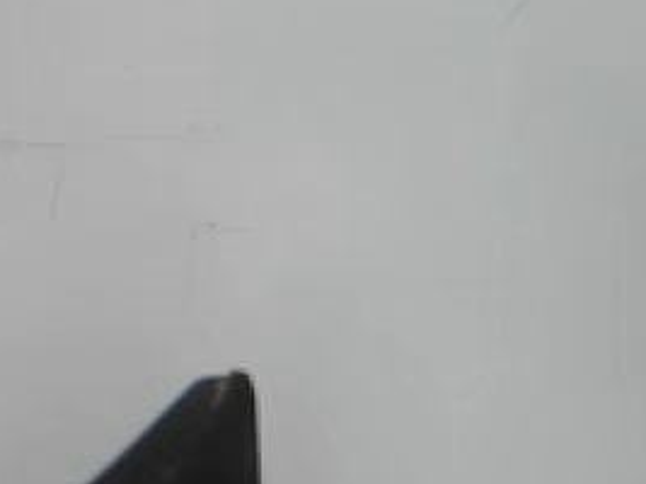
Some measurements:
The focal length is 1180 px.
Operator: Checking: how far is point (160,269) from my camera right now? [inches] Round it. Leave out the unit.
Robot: 13
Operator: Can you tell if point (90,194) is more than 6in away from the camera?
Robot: yes
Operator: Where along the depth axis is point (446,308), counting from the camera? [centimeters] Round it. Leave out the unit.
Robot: 33
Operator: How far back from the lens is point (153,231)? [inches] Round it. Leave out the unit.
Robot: 13
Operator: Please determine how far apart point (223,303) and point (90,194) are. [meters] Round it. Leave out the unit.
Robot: 0.05
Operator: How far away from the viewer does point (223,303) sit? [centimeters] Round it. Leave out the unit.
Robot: 33
